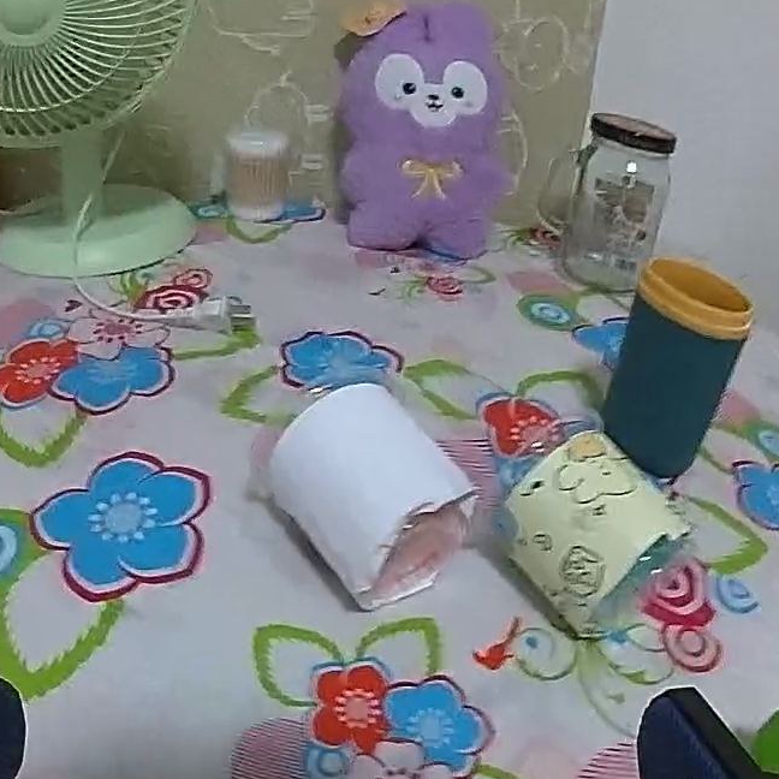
1. Suppose someone insists the purple plush toy is not closer to the camera than the white cup located at (x=367, y=492). Are they right or wrong?
Right
2. Suppose a robot drags the green fan a little to the right. Relative to the image, is that toward the centre or away from the centre?
Toward the centre
3. In image pixels, stepping by dx = x of the white cup located at (x=367, y=492) minus x of the pale yellow cup located at (x=588, y=528) moves you which way, left or right?
Left
4. Moving the dark teal cup located at (x=673, y=381) away from the photo's centre by pushing: which side is the pusher on, right or left?
Left
5. Compared with the purple plush toy, does the dark teal cup located at (x=673, y=381) need the focus ring turned more toward infinity?
No
6. If the photo is flipped horizontally, on which side of the green fan would the dark teal cup located at (x=673, y=381) appear: left or right?
Left
